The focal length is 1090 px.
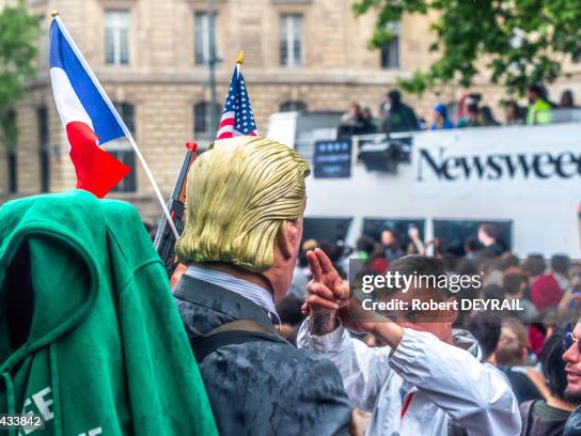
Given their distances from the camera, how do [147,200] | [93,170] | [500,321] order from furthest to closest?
[147,200]
[93,170]
[500,321]

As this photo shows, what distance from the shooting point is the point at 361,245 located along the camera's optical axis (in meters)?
13.0

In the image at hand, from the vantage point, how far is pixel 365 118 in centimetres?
1716

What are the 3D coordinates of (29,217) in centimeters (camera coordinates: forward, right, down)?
(203, -49, 0)

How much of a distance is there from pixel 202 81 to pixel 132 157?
4048 millimetres

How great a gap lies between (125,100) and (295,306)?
34459 millimetres

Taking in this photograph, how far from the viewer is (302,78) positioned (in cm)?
4022

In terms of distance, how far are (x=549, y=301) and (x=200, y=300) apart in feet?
5.03

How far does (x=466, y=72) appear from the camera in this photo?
707 inches

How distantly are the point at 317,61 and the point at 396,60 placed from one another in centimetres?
296

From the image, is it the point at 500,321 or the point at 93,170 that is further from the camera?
the point at 93,170

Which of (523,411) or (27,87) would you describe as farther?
(27,87)

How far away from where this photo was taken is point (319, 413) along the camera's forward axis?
2182mm

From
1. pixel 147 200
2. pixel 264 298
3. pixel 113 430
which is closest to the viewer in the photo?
pixel 113 430

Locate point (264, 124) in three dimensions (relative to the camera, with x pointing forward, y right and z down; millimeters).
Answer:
(40219, -969, -3462)

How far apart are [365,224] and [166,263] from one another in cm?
1221

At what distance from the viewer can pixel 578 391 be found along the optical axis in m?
3.31

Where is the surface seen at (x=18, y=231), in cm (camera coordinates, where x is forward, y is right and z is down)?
(201, -50, 2)

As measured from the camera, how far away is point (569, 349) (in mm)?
3316

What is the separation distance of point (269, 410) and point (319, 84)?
38410 millimetres

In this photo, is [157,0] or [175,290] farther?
[157,0]

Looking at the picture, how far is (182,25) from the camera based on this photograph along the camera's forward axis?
4006 cm

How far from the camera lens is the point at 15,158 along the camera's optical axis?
44125mm
